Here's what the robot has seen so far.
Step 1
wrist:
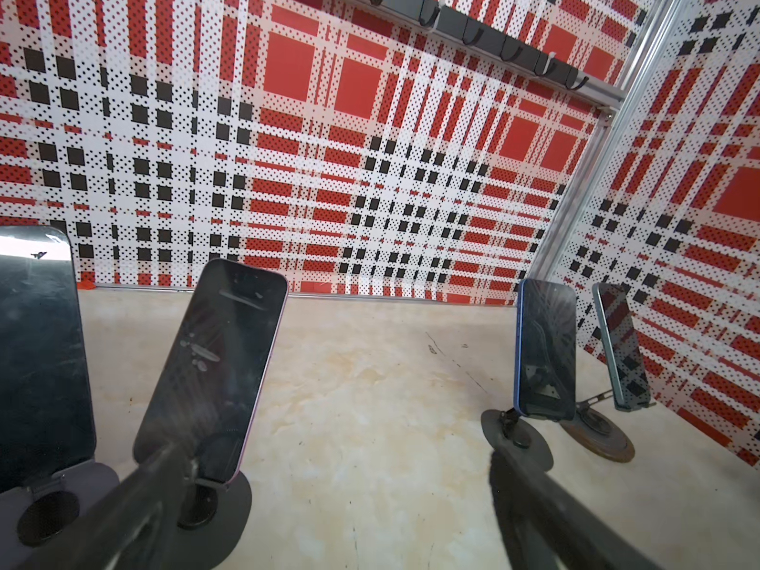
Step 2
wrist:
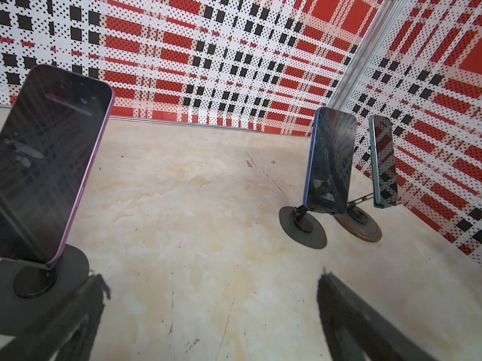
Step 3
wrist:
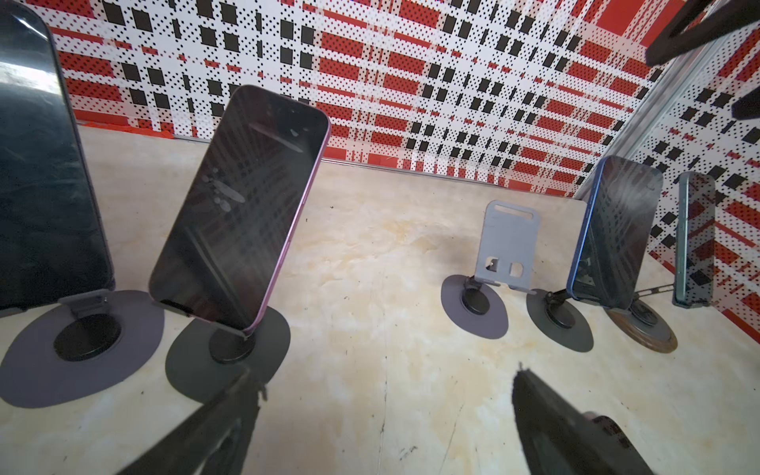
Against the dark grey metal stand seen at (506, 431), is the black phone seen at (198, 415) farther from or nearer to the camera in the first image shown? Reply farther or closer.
closer

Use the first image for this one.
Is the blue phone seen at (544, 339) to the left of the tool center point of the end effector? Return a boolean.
false

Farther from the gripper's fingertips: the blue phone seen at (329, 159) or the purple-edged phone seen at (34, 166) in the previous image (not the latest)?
blue phone

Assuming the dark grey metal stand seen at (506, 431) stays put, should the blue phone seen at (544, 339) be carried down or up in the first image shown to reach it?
down

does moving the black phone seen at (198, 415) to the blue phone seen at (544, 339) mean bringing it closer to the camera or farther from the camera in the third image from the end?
farther

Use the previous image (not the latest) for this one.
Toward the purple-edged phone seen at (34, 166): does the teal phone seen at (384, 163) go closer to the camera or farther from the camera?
closer

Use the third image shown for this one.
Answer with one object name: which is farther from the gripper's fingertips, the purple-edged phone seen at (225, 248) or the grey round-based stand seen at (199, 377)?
grey round-based stand

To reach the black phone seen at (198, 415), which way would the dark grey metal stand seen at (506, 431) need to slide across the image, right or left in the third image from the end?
left

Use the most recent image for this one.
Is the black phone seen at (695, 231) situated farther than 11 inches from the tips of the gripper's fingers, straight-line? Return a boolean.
true

